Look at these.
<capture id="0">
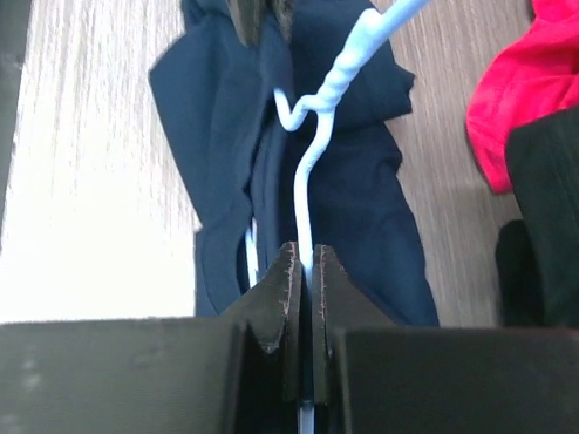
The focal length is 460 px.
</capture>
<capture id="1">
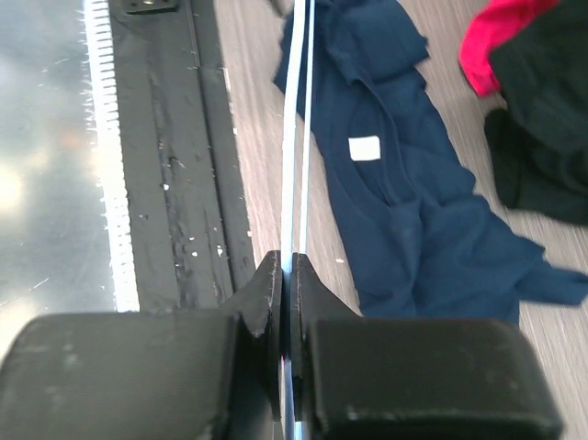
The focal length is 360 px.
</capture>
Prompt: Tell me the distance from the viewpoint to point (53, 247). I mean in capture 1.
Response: 40 cm.

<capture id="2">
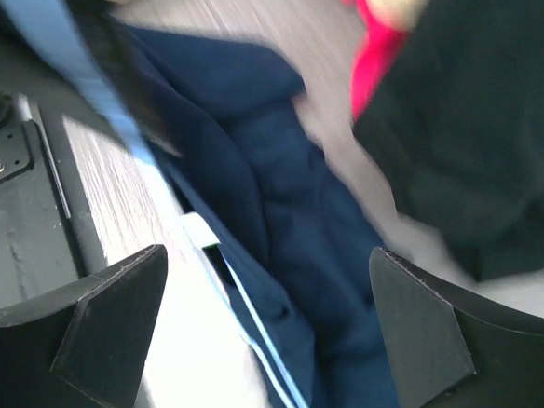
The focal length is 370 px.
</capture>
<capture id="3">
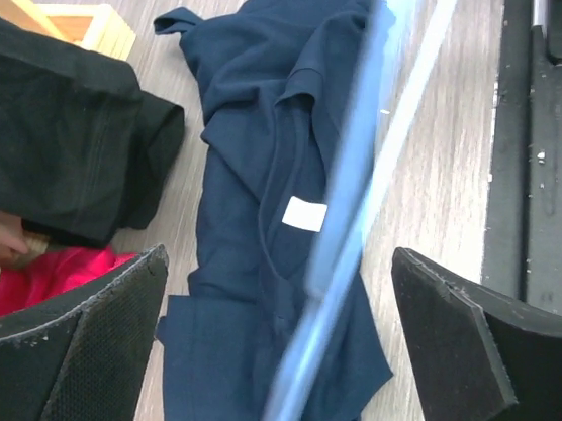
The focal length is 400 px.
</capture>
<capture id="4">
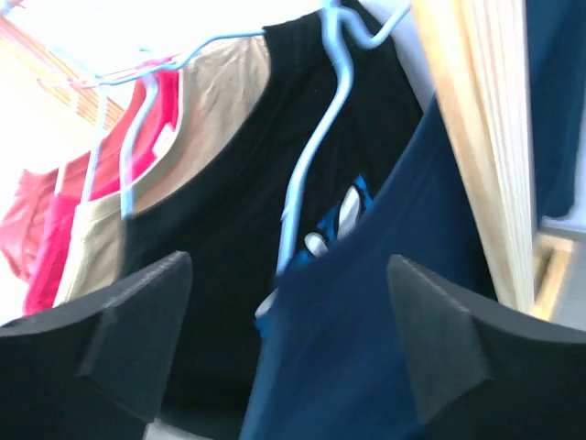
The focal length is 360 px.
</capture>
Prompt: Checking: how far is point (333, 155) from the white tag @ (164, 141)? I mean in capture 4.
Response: 16 cm.

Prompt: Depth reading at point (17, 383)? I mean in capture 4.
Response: 6 cm.

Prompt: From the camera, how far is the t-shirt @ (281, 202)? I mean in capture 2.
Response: 32 cm.

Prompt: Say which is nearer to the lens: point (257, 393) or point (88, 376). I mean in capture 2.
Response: Point (88, 376).

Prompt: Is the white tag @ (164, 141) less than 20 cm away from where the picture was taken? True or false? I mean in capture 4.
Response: False.

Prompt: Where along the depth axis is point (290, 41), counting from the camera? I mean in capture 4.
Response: 28 cm.

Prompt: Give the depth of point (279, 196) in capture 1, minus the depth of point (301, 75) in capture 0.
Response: 13 cm.

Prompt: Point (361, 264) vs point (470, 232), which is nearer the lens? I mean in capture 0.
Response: Point (361, 264).

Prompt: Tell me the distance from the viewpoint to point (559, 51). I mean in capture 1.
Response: 27 cm.

